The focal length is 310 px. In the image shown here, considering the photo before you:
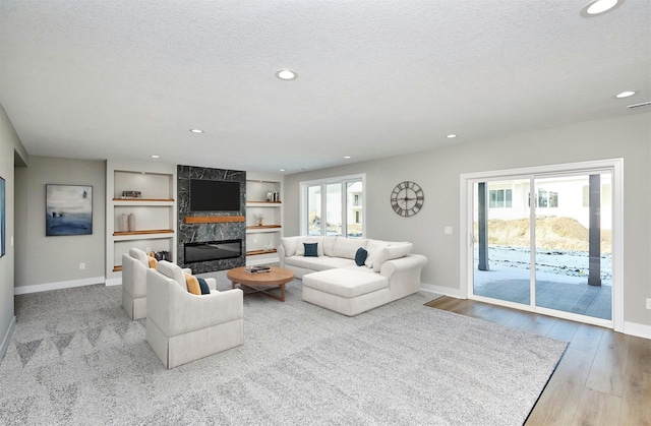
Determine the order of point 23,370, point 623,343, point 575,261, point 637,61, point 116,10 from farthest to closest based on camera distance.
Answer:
point 575,261 > point 623,343 > point 23,370 > point 637,61 > point 116,10

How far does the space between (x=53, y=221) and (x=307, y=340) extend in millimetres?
5503

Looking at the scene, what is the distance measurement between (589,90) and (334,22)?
2574 mm

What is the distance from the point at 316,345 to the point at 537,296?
10.7 ft

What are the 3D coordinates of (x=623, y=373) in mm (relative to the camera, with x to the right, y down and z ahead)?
(2614, 1412, 2691)

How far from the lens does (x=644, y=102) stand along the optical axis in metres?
3.07

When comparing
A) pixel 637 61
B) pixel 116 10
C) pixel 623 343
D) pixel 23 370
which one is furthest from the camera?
pixel 623 343

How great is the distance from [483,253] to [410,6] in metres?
4.32

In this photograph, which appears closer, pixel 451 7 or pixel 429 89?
pixel 451 7

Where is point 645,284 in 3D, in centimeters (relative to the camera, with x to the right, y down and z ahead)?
(359, 80, 344)

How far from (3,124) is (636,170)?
682 centimetres

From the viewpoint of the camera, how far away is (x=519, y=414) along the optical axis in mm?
2154

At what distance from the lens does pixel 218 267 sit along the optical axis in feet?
24.6

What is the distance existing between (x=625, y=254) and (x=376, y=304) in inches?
118

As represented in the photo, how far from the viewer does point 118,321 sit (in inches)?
154

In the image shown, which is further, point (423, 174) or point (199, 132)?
point (423, 174)

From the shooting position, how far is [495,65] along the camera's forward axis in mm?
2273

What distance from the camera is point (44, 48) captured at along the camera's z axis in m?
1.98

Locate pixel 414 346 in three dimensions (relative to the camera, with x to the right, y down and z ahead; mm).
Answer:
(932, 1395, 3207)

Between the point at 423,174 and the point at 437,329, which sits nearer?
the point at 437,329

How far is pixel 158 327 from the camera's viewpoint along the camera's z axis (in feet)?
9.72

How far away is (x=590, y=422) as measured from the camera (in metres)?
2.10

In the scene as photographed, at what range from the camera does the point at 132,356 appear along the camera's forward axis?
2977mm
